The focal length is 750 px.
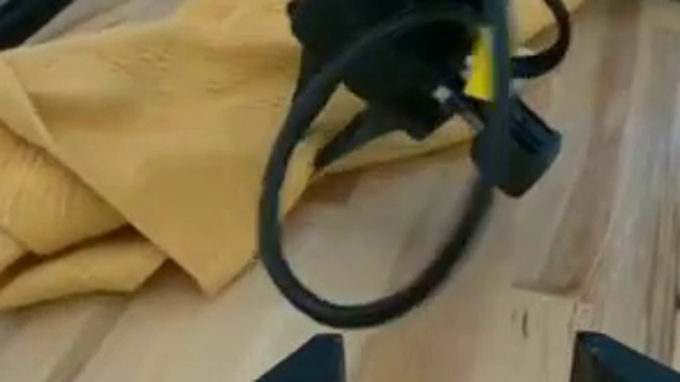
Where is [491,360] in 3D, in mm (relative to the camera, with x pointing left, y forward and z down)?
(-66, 319, 74)

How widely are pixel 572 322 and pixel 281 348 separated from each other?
13.2 centimetres

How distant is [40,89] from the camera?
1.228 feet

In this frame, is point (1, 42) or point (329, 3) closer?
point (329, 3)

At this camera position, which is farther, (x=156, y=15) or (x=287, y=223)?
(x=156, y=15)

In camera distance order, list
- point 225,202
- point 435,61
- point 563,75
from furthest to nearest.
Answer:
1. point 563,75
2. point 225,202
3. point 435,61

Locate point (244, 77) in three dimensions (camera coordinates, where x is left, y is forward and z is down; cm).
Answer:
(5.4, 43.0, -6.3)

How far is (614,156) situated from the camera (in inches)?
16.32

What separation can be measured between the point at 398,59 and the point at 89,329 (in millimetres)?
188

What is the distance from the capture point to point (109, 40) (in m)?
0.423

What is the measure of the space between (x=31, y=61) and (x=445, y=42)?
22.5 centimetres

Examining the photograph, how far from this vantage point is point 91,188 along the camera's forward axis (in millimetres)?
351

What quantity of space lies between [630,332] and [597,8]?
0.940 feet

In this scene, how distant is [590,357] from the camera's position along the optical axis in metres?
0.095

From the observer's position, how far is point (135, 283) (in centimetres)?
35.3

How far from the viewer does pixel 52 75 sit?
1.264 ft

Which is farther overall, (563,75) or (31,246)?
(563,75)

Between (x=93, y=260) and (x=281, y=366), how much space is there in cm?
28.4

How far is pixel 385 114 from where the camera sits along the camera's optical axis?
343 mm

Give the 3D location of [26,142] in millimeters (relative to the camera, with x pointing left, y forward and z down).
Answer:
(148, 362, -23)

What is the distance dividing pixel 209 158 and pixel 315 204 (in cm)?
6.3

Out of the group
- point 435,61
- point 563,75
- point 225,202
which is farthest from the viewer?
point 563,75

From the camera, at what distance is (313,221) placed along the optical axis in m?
0.389
